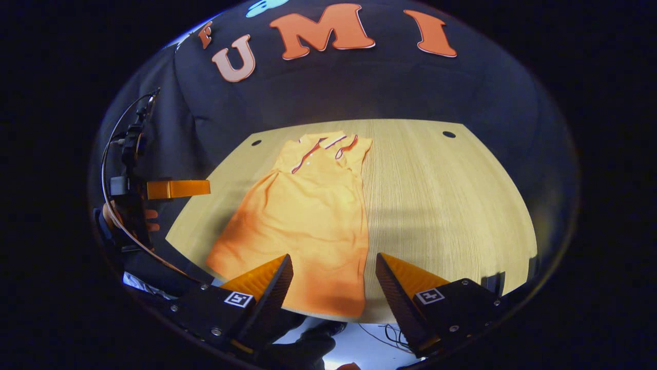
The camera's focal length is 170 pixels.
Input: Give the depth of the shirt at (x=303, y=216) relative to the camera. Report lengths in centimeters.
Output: 33 cm
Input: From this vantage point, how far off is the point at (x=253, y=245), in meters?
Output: 0.29 m
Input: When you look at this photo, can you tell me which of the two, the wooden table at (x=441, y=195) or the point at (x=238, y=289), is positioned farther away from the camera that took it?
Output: the wooden table at (x=441, y=195)
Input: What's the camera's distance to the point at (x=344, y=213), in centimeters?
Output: 31 cm
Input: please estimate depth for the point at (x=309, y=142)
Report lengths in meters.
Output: 0.57 m
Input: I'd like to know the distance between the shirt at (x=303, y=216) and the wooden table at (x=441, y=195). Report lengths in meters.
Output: 0.29 m
